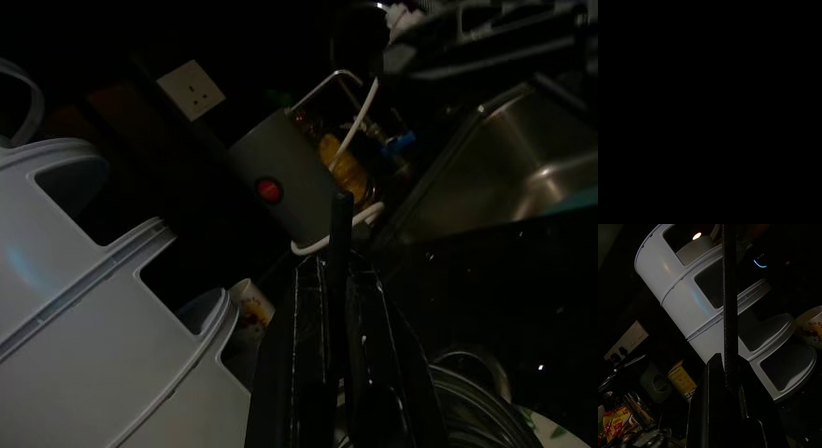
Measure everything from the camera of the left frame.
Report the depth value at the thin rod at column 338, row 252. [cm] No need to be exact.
Close to 9cm.
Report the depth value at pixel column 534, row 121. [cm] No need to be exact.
Close to 74cm.
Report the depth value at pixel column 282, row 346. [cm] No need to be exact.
Close to 7cm.
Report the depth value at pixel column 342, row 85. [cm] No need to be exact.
Close to 73cm.
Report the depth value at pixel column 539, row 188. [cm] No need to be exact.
Close to 76cm.
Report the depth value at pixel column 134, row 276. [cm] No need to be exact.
Close to 30cm.
